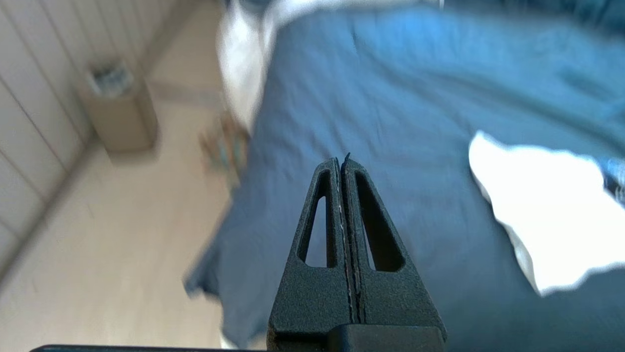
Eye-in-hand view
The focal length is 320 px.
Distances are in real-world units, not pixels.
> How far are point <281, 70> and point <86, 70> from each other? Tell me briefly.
~789 millimeters
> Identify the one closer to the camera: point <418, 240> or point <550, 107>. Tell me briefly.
Should be point <418, 240>.
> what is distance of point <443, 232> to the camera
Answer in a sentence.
I'd say 440 millimeters.
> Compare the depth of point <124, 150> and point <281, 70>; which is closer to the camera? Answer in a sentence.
Point <281, 70> is nearer.
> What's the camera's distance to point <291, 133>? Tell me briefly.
Estimated at 513 millimeters.
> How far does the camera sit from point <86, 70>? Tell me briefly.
1022 millimeters or so.
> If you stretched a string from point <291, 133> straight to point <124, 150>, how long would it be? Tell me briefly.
Approximately 903 millimeters.
